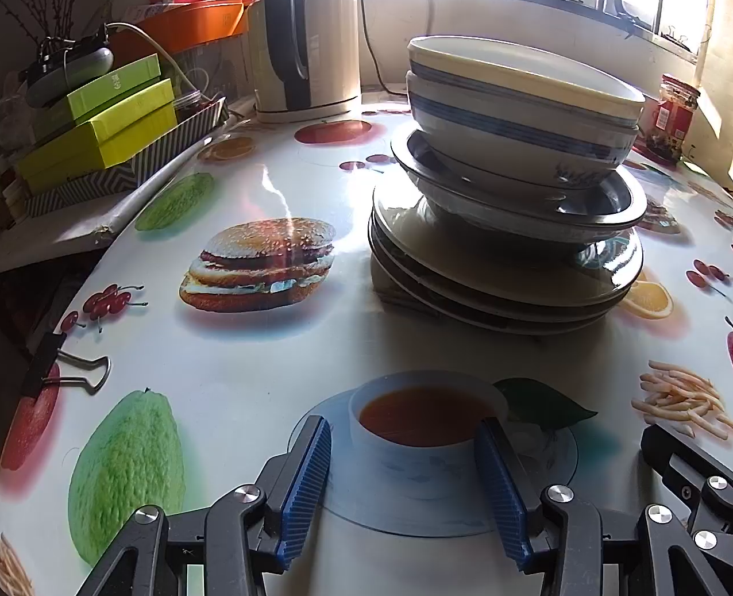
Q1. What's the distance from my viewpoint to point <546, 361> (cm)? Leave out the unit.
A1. 13.9

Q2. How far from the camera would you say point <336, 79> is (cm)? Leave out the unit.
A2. 37.6

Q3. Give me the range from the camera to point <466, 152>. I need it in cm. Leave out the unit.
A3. 12.5

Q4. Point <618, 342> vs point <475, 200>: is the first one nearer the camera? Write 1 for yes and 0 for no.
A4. 0

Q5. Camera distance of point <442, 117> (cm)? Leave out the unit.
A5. 12.0

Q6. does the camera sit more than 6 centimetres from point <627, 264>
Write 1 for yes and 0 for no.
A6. 1

